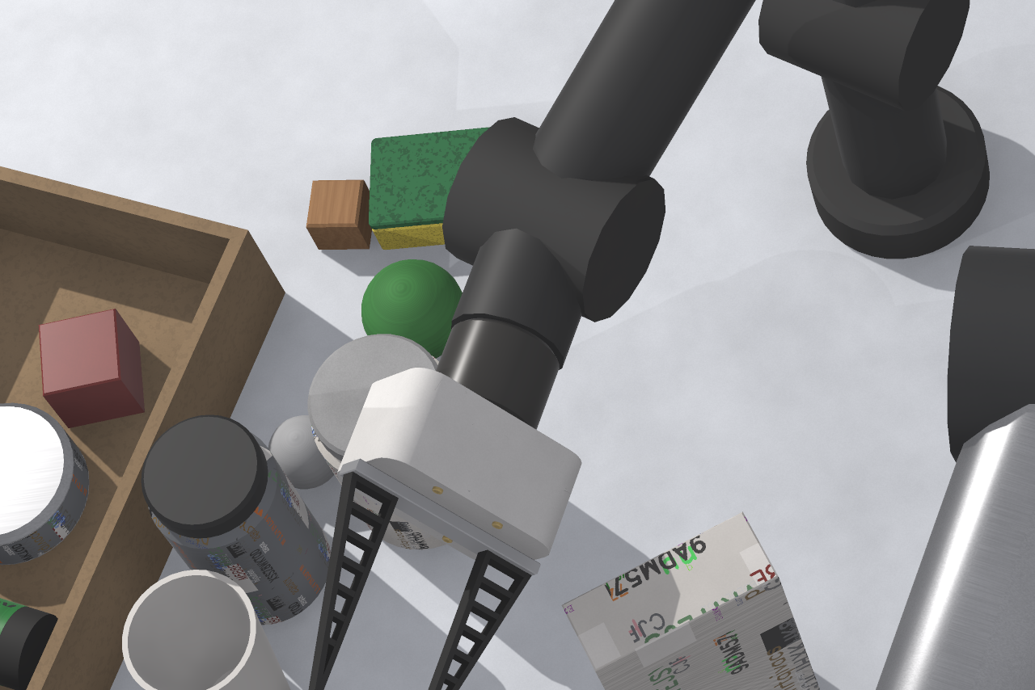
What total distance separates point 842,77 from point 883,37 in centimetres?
3.8

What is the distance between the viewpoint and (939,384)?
1723 mm

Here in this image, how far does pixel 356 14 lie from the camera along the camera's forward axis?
1.904 metres

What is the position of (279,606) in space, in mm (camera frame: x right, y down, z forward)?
(-125, 137, 1719)

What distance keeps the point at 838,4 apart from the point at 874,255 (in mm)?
206

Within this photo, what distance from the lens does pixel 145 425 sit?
1.809 m

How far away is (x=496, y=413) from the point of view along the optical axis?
148.4 cm

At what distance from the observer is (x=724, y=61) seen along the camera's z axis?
1.838 m

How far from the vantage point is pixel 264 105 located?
1890mm

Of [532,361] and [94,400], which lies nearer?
[532,361]

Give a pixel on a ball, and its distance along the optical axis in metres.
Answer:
(411, 303), 1.748 metres

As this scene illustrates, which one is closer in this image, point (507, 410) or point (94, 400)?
point (507, 410)

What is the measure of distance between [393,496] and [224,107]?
481mm

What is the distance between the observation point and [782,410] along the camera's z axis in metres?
1.736

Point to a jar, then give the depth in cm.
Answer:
(236,514), 162.9 cm

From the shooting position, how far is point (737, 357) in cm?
175.5

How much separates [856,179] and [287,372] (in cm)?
33.1

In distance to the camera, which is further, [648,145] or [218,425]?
[218,425]

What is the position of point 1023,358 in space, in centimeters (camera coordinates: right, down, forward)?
(17.7, 0.5, 114.8)
